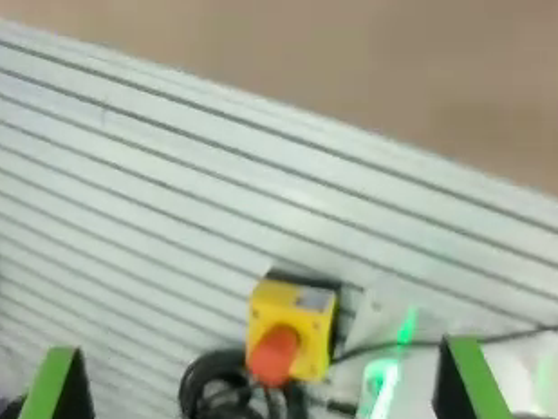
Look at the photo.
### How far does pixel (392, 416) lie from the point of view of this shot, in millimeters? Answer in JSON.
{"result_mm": 537}

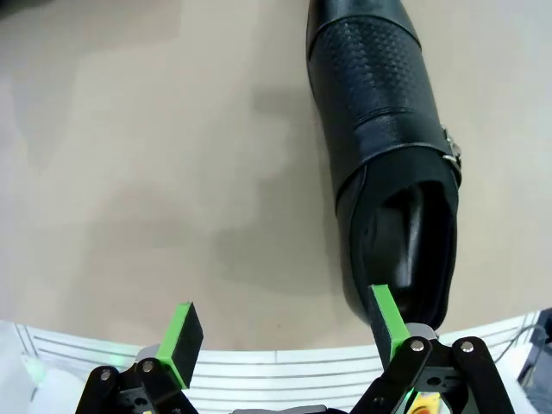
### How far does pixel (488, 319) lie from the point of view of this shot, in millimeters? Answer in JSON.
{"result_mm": 279}

